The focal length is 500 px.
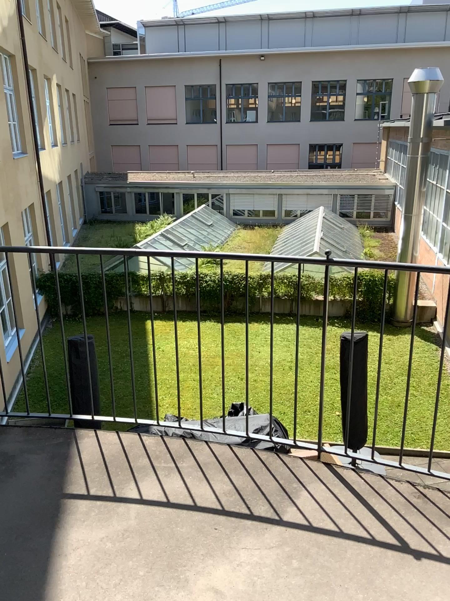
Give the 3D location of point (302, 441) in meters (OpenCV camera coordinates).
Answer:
(0.40, 0.76, 2.56)

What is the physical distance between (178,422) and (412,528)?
1.28 m

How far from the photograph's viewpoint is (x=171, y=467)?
2428mm

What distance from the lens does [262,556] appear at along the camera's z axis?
192 centimetres

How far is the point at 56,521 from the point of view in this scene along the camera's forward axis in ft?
6.91

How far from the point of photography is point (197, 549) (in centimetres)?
196

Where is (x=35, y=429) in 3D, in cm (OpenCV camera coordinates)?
(-104, 75, 275)

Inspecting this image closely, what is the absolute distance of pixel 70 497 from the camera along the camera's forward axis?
223 centimetres

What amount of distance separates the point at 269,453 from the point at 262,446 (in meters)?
0.05

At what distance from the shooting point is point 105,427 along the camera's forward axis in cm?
274

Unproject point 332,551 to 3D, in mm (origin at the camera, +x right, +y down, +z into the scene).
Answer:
(422, 999, 1938)

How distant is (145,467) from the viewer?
7.97 feet

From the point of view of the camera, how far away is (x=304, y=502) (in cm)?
218

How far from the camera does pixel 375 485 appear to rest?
2266 millimetres
